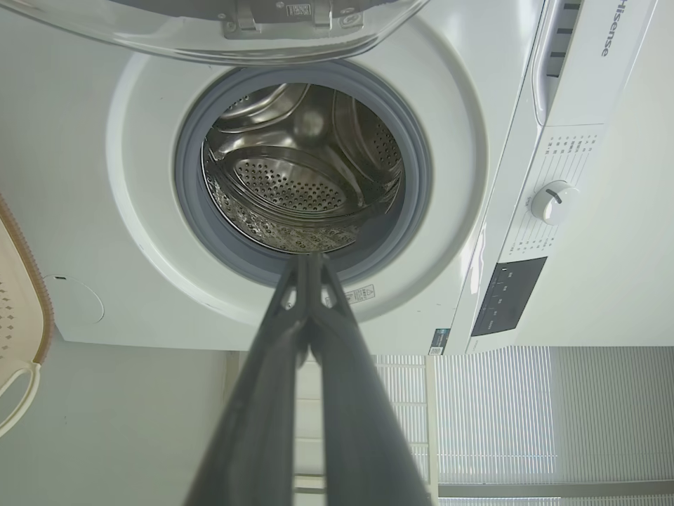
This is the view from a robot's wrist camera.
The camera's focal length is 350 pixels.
- Camera-to-drum at (x=302, y=190) range? No need to be exact.
- 85 centimetres.
- Depth-wise, how much farther is pixel (x=456, y=258) than pixel (x=488, y=143)? No need to be exact.
- 9 centimetres.
- Would you say pixel (x=529, y=25) sits under 51 centimetres away from the camera?
- Yes.
- depth from camera for pixel (x=420, y=259)
No need to be exact.
- 53 centimetres.
- Checking: how far is pixel (x=488, y=143) from the drum at (x=302, y=190)? No need to be exact.
- 51 centimetres.
- For this image, determine the depth of pixel (x=533, y=485). No need to be exact.
- 178 centimetres.
